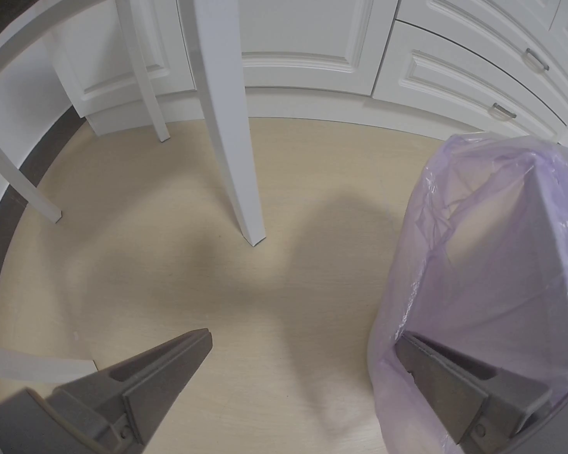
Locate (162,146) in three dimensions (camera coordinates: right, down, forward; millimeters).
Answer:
(-290, -191, 424)

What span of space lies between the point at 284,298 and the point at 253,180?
0.508 feet

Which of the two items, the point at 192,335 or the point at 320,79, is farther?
the point at 320,79

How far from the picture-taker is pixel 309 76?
367mm

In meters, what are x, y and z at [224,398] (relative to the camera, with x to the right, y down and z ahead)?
(-0.076, 0.204, 0.189)

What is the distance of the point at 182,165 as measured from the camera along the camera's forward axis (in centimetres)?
38.6

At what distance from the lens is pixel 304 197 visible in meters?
0.34

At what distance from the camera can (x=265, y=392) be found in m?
0.19

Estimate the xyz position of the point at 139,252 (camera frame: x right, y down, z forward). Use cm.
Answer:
(-23.6, 3.9, 28.7)

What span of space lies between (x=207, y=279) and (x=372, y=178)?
345 millimetres

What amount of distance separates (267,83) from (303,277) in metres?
0.41

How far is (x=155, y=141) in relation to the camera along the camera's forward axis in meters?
0.44

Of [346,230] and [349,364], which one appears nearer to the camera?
[349,364]

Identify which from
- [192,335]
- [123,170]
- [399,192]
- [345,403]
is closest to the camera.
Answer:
[192,335]

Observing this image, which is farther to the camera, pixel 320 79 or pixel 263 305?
pixel 320 79

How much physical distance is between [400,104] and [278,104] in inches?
11.59

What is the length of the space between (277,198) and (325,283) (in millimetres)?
162

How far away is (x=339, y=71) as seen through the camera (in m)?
0.35

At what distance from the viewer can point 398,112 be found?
41.7 centimetres

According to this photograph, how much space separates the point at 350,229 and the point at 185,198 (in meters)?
0.29

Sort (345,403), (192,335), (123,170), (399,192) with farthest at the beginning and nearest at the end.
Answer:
(123,170) > (399,192) > (345,403) > (192,335)

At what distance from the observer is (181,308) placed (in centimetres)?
24.6

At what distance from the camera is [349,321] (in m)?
0.24
